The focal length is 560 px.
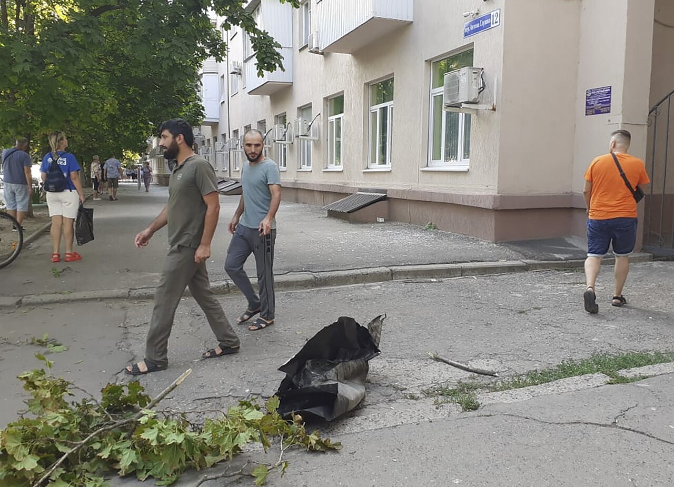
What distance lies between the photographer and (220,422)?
2.98 meters

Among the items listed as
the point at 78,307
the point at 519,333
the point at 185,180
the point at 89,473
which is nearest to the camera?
the point at 89,473

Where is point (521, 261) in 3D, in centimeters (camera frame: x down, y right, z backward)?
(27, 266, -812)

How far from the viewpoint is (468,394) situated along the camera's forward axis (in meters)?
3.78

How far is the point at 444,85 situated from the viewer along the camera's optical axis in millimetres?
9688

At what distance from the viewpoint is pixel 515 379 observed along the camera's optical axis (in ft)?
13.4

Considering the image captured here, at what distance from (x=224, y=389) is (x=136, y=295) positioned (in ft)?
9.86

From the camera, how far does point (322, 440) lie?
309 centimetres

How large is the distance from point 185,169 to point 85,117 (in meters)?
7.14

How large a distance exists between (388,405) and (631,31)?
758cm

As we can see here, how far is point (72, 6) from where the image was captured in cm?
1039

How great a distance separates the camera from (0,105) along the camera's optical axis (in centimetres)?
876

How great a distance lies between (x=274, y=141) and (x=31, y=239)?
1072 centimetres

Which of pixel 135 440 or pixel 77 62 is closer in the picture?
pixel 135 440

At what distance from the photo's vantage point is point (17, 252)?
26.0 feet

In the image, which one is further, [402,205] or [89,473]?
[402,205]

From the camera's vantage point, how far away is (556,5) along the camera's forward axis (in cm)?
916

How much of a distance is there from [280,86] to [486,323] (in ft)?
51.9

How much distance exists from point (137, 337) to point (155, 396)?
141 centimetres

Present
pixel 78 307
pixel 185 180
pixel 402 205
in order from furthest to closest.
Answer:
pixel 402 205, pixel 78 307, pixel 185 180

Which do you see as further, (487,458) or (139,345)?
(139,345)

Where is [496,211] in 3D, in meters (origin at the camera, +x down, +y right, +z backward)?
(-0.52, 2.60, -9.18)

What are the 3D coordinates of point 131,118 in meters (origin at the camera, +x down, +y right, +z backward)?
(-3.81, -6.26, -17.12)
